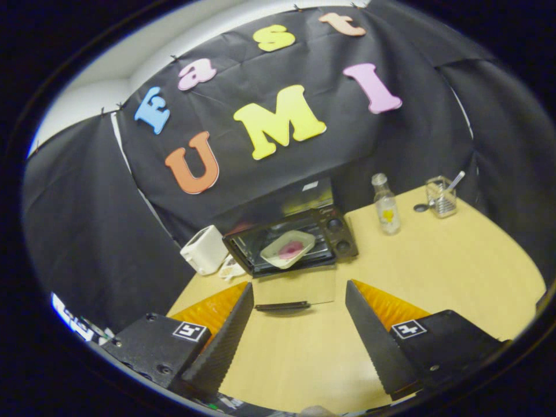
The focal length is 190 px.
(1) Give an estimate of the distance between pixel (359, 343) and pixel (315, 322).
(A) 65 mm (B) 194 mm (C) 112 mm (D) 38 mm
Solution: (C) 112 mm
(2) Give an estimate of the distance between pixel (234, 161) and pixel (198, 243).
(A) 438 mm (B) 213 mm (C) 902 mm (D) 103 mm
Solution: (A) 438 mm
(3) Give an estimate of the distance between pixel (231, 179) and pixel (311, 102).
(A) 538 mm (B) 2553 mm (C) 1172 mm
Solution: (A) 538 mm
(4) is pixel (198, 243) more distant from the lens than pixel (359, 343)
(A) Yes (B) No
Solution: (A) Yes
(5) Checking: how far is pixel (311, 102) from my camera right now?
(A) 304 mm (B) 657 mm (C) 1422 mm
Solution: (B) 657 mm
